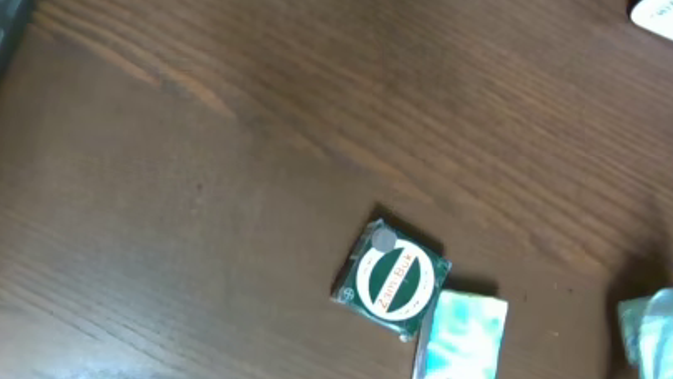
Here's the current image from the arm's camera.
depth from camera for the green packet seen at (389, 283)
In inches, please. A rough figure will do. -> 15 in
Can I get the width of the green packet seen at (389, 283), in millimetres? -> 66 mm
